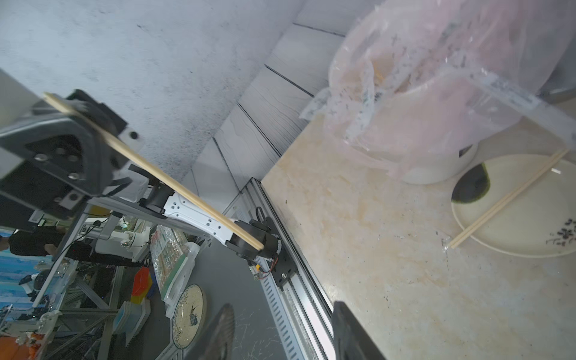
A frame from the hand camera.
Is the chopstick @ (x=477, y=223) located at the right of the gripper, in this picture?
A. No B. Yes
B
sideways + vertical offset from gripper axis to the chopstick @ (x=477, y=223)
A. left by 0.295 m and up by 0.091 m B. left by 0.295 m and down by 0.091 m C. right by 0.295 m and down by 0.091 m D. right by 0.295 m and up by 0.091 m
C
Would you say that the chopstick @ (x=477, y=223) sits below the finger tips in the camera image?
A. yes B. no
B
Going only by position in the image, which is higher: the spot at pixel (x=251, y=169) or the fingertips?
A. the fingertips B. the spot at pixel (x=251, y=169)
B
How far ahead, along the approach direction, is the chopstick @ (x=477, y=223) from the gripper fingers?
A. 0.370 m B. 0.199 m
B
